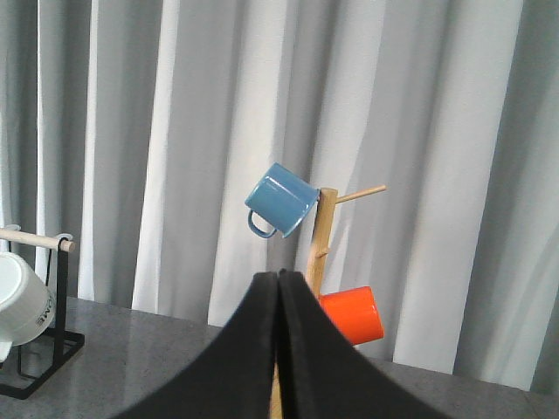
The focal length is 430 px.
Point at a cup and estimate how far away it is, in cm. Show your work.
Position in the image: (282, 198)
Edges: (254, 187), (300, 221)
Size in pixels = √((300 - 254)² + (221 - 187)²) = 57 px
Real size ≈ 6.8 cm
Distance = focal length × real size / size in pixels = 430 × 6.8 / 57 = 51.3 cm
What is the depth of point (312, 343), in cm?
7.6
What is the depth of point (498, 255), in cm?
65.6
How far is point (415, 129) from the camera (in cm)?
65.5
